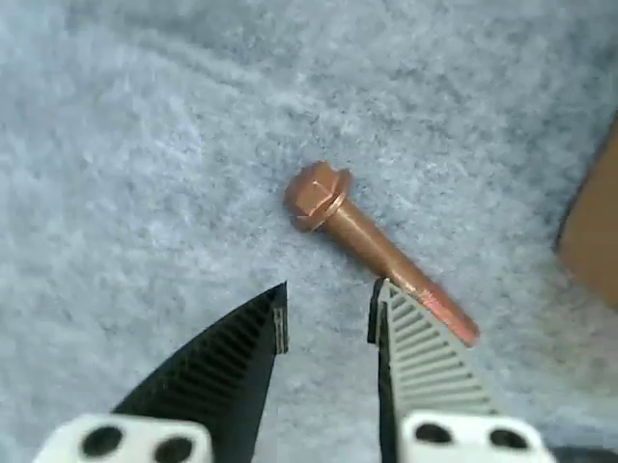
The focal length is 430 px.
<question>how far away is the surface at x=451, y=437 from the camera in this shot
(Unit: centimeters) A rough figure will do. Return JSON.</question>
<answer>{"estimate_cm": 7}</answer>
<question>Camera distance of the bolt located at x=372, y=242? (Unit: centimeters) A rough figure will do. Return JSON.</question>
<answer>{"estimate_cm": 12}</answer>
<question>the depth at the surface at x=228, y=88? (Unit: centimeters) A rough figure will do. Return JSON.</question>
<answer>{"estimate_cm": 11}</answer>
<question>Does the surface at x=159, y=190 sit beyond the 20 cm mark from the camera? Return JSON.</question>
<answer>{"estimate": false}</answer>
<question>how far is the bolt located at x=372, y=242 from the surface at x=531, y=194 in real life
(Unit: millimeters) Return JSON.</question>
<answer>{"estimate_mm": 47}</answer>
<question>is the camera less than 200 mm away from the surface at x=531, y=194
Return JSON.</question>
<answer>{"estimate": true}</answer>
